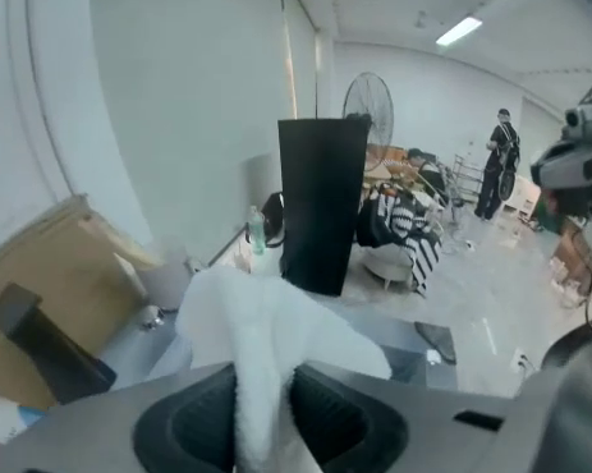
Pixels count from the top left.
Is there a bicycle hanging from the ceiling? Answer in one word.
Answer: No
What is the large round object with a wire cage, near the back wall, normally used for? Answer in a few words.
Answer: Blowing air to cool people
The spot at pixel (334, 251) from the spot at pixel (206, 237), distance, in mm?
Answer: I get 716 mm.
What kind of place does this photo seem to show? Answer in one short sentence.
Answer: It shows a cluttered indoor room with pale walls and a shiny, light-coloured floor.
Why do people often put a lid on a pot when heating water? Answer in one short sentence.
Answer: A lid keeps the heat in, so the water boils faster.
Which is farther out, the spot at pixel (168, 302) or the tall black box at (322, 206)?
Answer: My answer is the tall black box at (322, 206).
